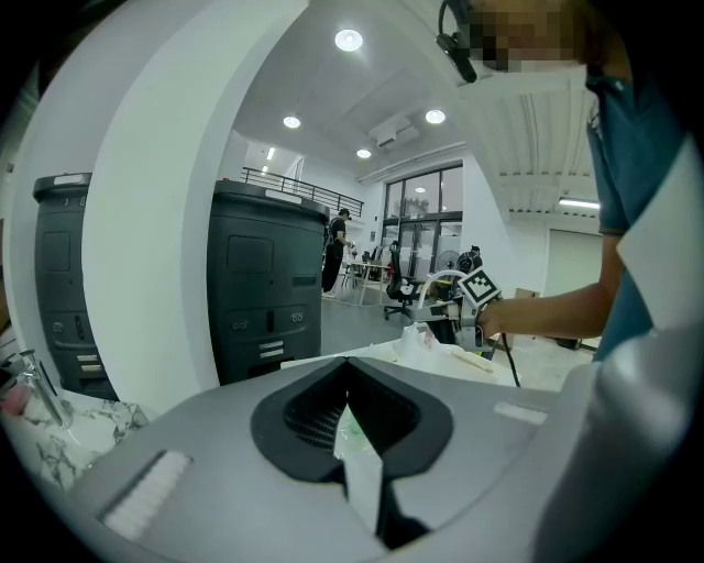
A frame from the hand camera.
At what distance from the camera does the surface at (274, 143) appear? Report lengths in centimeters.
436.4 cm

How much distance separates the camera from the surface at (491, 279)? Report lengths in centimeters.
26.1 cm

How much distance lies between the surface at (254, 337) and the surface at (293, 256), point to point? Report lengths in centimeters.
34.6 cm

